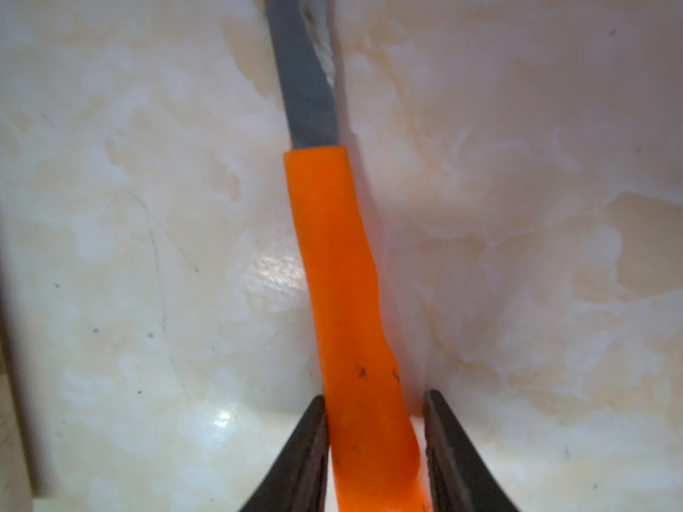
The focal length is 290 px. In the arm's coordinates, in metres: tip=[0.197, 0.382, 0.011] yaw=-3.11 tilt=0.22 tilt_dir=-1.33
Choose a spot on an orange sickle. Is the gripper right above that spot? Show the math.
Orange sickle: pixel (336, 267)
Spot straight below the gripper: (380, 413)
Error right in the image ~ -0.011 m
Error up in the image ~ 0.049 m
Image right, in the arm's axes = (cos(yaw), sin(yaw)) = (cos(-3.11), sin(-3.11)) = (-1.000, -0.032)
Image up, in the arm's axes = (-sin(yaw), cos(yaw)) = (0.032, -1.000)
Move = error right * image right + error up * image up = -0.011 * (-1.000, -0.032) + 0.049 * (0.032, -1.000) = (0.013, -0.049) m
New position = tip + move = (0.197, 0.382) + (0.013, -0.049) = (0.210, 0.333) m
Distance to move = sqrt(0.013**2 + (-0.049)**2) = 0.051 m
Lined up (within 0.02 m)? 0.051 >= 0.02, so no
